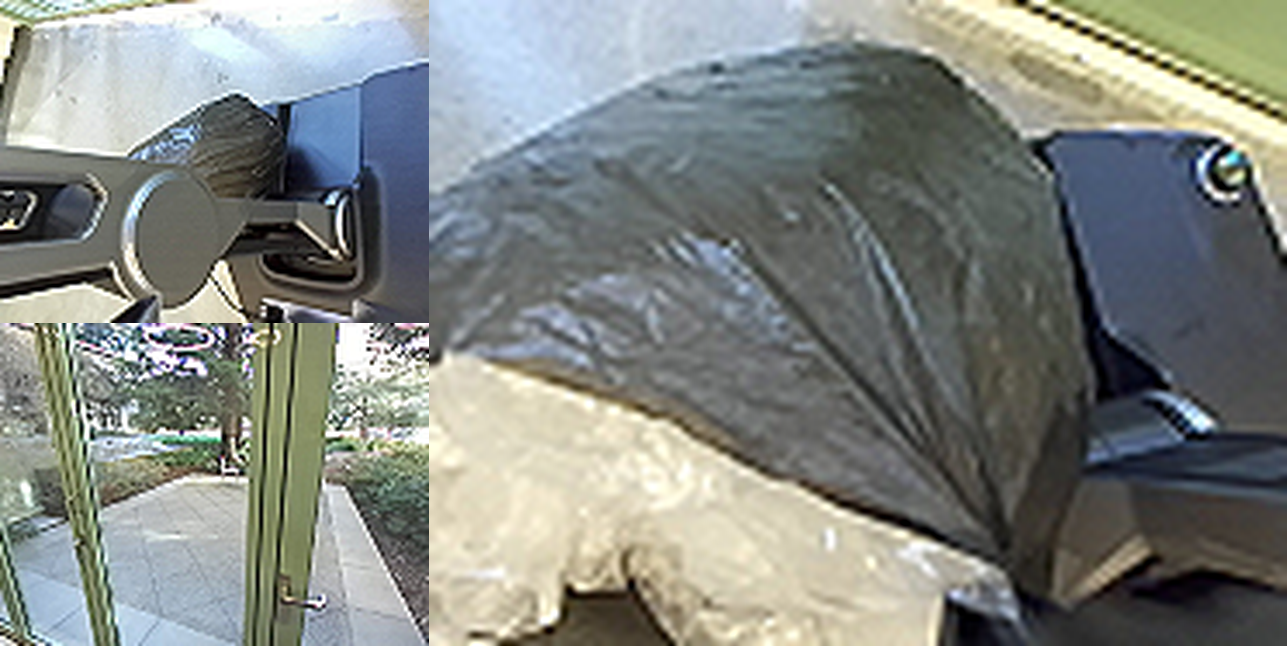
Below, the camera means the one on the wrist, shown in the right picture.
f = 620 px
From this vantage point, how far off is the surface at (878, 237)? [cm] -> Roughly 18.6 centimeters from the viewpoint.
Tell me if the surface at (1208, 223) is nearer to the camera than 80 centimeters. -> Yes
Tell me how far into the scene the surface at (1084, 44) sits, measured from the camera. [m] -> That's 0.933 meters.
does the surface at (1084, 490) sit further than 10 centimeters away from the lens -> Yes
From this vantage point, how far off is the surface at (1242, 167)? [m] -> Its depth is about 0.587 meters.
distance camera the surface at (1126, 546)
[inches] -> The surface at (1126, 546) sits about 10.8 inches away.
